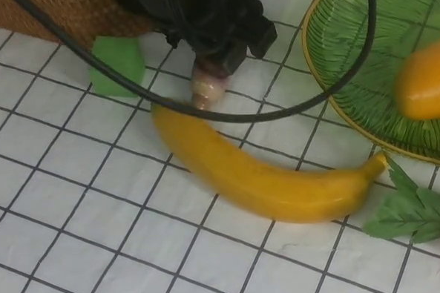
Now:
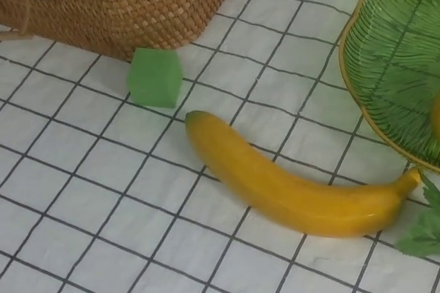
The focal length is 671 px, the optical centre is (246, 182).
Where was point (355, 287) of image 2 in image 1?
[324, 272]
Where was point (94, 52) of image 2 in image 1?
[53, 42]
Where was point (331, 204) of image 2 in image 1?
[297, 189]
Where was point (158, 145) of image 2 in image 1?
[122, 135]
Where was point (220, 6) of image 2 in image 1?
out of view
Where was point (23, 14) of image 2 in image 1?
out of view
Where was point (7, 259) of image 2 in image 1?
out of view
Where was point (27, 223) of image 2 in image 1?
out of view
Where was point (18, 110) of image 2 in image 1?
out of view
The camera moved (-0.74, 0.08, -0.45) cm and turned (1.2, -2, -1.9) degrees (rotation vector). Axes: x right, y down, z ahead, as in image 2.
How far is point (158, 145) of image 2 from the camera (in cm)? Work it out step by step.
In image 1: (122, 135)
Lens distortion: small
With the camera's turn undone = (122, 135) rotated by (-1.2, 2, 1.9) degrees = (148, 146)
Shift in x = 148 - 158 = -10 px
Pixels from centre = 148 - 246 = -98 px
Depth = (focal length * move right - pixels from centre * move ahead) / shift = (671 * (-0.74) - (-98) * (-0.45)) / (-10) = (-496.54 - 44.1) / (-10) = -540.64 / (-10) = 54.1 cm
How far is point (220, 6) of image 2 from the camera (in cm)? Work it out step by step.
In image 1: out of view, so can't triangulate
Depth by eye ≈ 62.6 cm
